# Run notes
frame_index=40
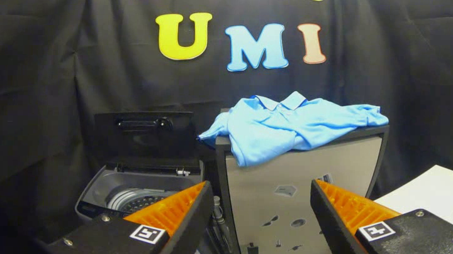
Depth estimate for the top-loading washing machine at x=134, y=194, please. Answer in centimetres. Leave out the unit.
66.7
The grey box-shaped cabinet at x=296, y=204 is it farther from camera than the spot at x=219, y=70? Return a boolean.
false
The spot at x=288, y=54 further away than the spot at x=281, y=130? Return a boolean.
true
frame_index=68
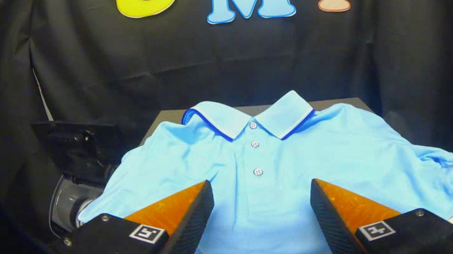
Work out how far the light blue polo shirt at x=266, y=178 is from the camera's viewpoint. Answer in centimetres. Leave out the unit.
20.8
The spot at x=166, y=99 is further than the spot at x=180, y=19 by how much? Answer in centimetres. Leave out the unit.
17.4
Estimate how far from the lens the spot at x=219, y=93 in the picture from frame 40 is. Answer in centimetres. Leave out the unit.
112.5
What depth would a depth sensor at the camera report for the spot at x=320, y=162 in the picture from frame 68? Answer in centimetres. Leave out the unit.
21.1
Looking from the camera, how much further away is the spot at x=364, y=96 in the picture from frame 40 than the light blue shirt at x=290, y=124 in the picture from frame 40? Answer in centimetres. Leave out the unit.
67.1
